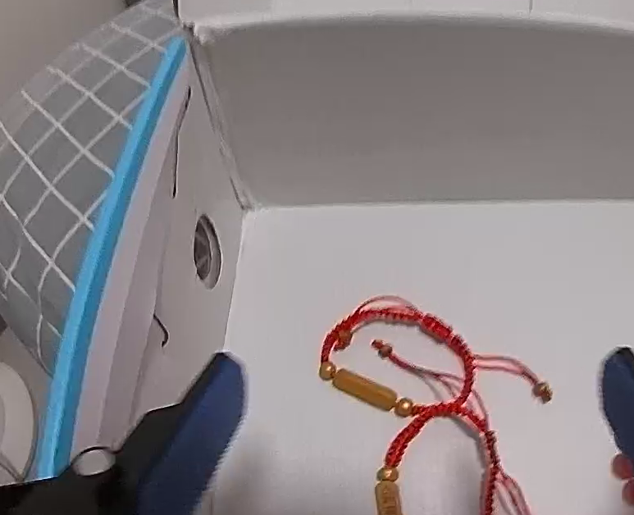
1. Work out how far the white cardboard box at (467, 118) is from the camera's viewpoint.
228 millimetres
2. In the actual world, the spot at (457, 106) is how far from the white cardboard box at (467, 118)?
9 millimetres
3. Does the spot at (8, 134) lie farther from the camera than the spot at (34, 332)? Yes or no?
yes
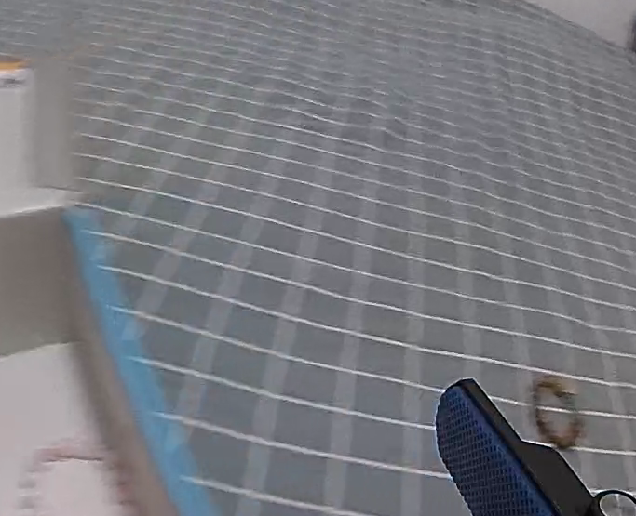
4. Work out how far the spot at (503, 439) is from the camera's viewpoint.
94 millimetres
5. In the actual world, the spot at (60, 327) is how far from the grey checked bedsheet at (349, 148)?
403 millimetres
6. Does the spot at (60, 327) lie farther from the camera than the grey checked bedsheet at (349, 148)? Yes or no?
no
